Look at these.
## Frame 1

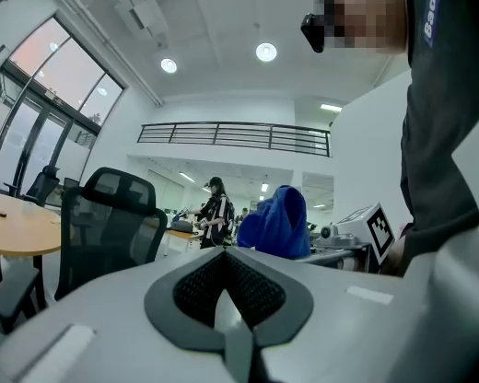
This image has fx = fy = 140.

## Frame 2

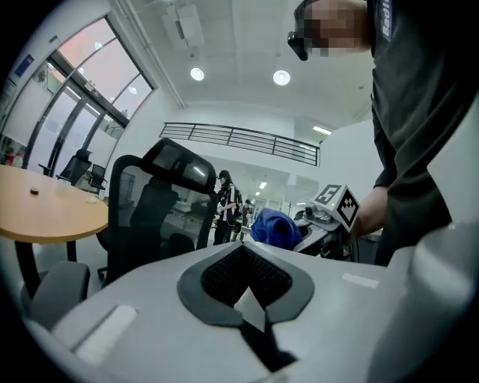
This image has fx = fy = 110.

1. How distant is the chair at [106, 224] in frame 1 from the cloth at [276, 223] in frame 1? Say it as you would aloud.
two feet
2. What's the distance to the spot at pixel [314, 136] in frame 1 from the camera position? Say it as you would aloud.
eleven feet
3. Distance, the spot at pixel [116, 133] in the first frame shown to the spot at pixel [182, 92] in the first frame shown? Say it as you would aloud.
nine feet
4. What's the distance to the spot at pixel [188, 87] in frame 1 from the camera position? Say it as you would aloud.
thirteen feet
